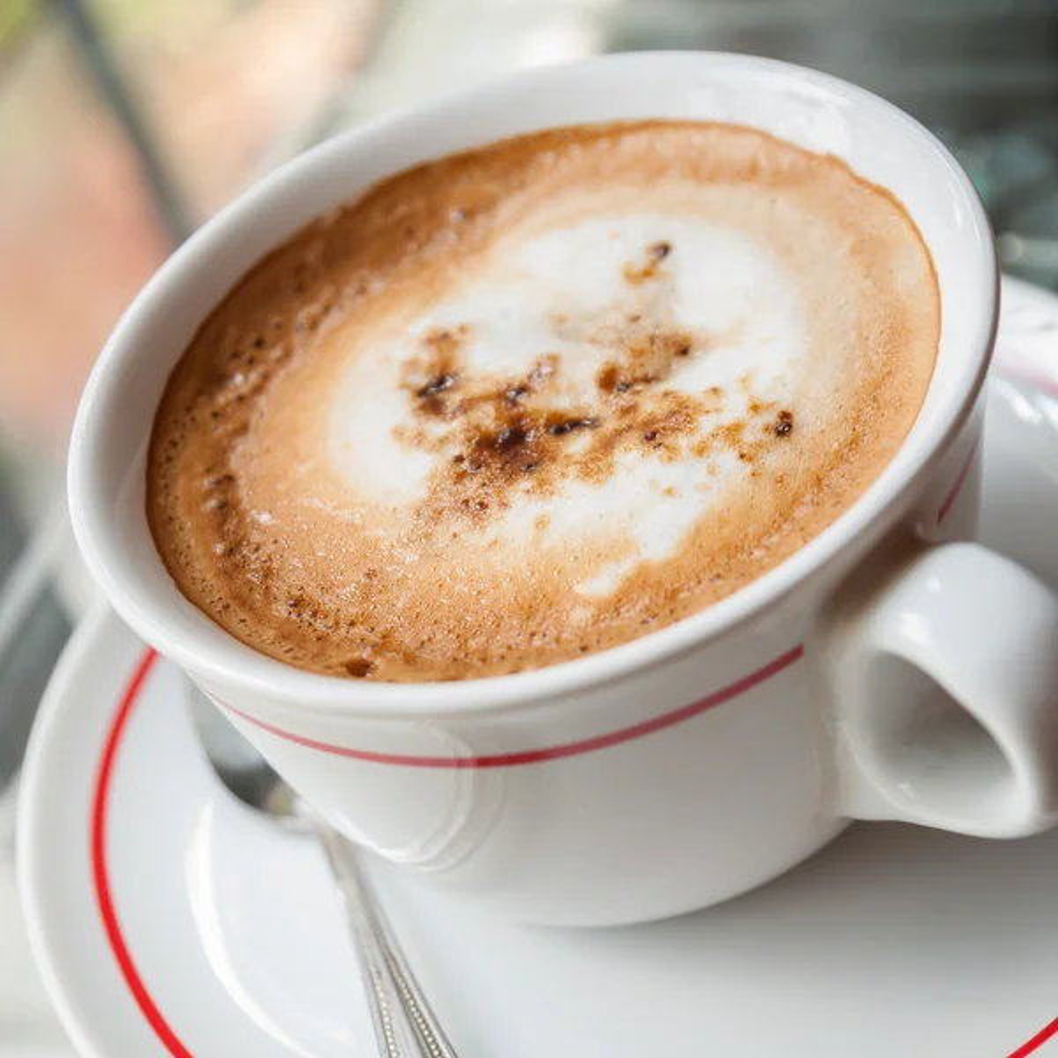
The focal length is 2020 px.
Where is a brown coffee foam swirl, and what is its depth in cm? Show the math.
Pixel: (529, 418)
Edges: (159, 535), (931, 270)
Apparent size = sqrt((931 - 159)^2 + (535 - 270)^2) = 816 px
Real size: about 8.2 cm
Distance from the camera = focal length * real size / apparent size = 2020 * 8.2 / 816 = 20.3 cm
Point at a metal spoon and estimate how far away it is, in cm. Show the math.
Pixel: (350, 882)
Edges: (187, 681), (441, 1055)
Apparent size = sqrt((441 - 187)^2 + (1055 - 681)^2) = 452 px
Real size: about 4.6 cm
Distance from the camera = focal length * real size / apparent size = 2020 * 4.6 / 452 = 20.6 cm
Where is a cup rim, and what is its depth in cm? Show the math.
Pixel: (547, 679)
Edges: (89, 566), (991, 298)
Apparent size = sqrt((991 - 89)^2 + (566 - 298)^2) = 941 px
Real size: about 8.2 cm
Distance from the camera = focal length * real size / apparent size = 2020 * 8.2 / 941 = 17.6 cm
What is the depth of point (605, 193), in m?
0.23
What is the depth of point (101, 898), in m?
0.21
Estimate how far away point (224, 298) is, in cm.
23.0
